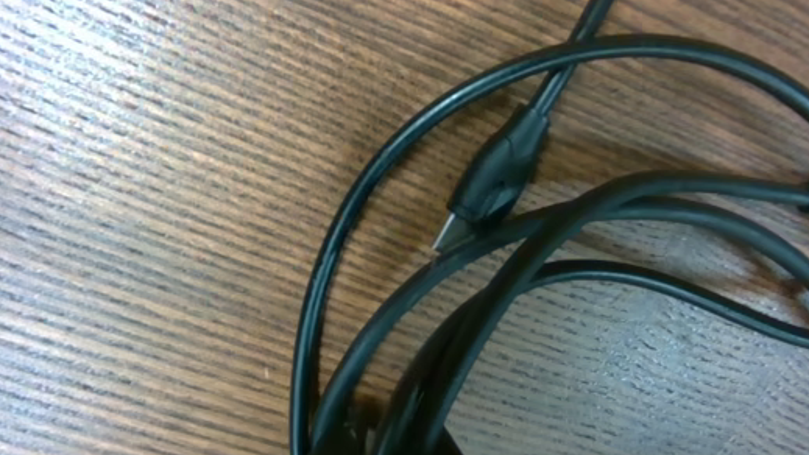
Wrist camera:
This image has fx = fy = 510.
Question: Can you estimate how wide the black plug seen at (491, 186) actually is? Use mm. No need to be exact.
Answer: Close to 10mm.

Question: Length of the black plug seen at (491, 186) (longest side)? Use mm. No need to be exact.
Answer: Roughly 27mm.

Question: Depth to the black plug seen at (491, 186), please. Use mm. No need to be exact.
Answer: About 87mm from the camera.

